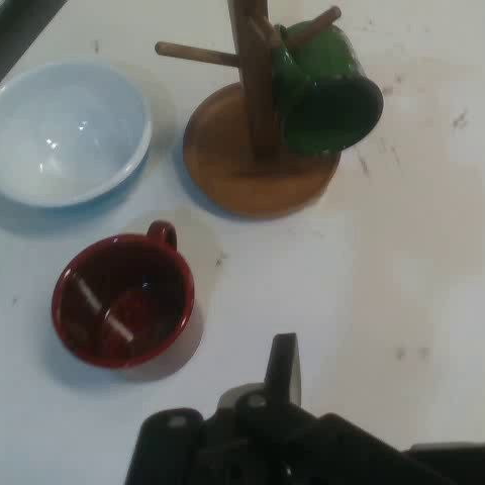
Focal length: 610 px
distance camera the red mug
Round it.
Answer:
52 centimetres
Is the red mug more than 20 centimetres in width? Yes or no?
Answer:
no
